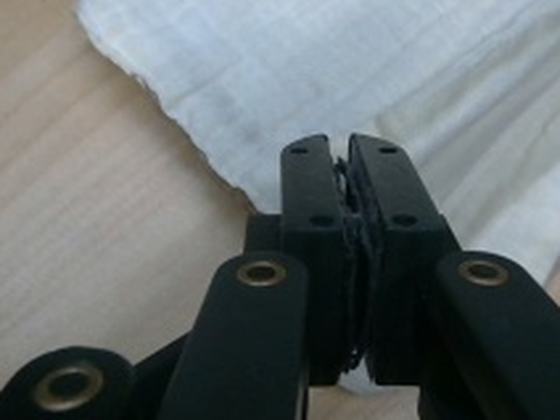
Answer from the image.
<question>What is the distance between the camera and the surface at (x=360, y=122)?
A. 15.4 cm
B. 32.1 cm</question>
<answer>A</answer>
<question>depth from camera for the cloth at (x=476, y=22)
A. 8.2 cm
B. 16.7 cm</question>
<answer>B</answer>
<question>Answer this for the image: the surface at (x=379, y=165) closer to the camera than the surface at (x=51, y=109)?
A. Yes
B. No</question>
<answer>A</answer>
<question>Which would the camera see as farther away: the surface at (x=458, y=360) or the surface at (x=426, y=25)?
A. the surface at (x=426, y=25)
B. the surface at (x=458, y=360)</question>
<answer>A</answer>
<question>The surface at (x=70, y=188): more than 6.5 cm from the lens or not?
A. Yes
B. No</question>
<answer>A</answer>
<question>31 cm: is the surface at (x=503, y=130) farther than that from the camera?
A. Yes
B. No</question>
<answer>B</answer>
